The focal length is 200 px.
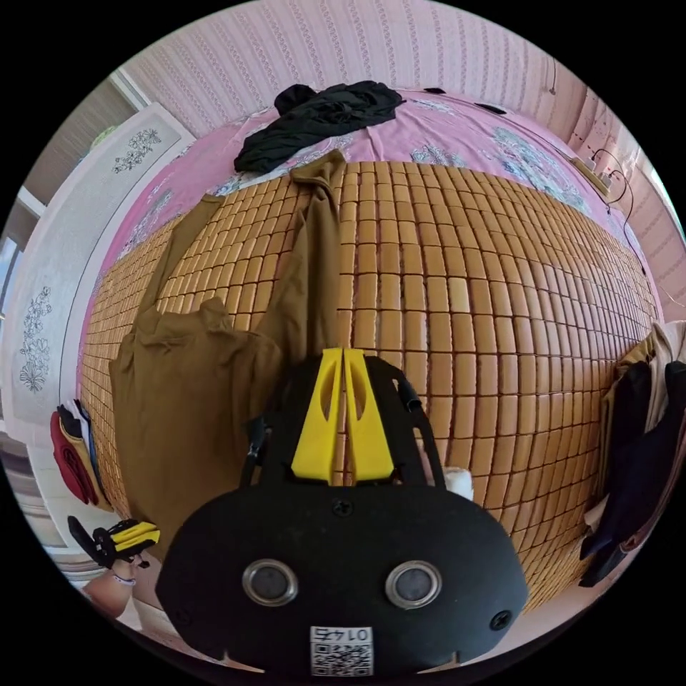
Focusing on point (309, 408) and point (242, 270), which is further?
point (242, 270)

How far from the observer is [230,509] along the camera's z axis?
0.135ft

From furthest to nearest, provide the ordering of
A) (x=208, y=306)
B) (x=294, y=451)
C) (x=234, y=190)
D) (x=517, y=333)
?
1. (x=234, y=190)
2. (x=208, y=306)
3. (x=517, y=333)
4. (x=294, y=451)

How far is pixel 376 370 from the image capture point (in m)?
0.098

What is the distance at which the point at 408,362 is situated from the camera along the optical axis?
16.4cm

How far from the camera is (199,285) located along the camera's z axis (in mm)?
236

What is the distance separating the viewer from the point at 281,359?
177 millimetres

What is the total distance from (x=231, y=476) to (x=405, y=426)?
201 millimetres

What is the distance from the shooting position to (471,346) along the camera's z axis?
155 millimetres

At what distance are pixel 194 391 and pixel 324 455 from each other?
215 millimetres

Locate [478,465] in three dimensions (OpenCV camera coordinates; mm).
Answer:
(121, 100, 134)

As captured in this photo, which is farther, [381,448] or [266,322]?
[266,322]

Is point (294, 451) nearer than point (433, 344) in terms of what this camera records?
Yes

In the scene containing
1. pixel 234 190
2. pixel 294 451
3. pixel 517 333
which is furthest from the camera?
pixel 234 190

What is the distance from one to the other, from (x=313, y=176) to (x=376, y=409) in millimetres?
322

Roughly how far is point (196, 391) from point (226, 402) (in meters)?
0.050

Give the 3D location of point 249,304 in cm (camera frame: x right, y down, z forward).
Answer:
(-10.2, -5.2, 20.9)

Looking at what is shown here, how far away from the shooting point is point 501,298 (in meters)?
0.155

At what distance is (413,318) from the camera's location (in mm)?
170

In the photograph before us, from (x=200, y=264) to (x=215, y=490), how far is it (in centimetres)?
30.9

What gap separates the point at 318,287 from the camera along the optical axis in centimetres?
18.1

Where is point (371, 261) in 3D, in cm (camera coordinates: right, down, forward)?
(3.1, -9.0, 18.8)

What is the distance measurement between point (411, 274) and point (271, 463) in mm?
187
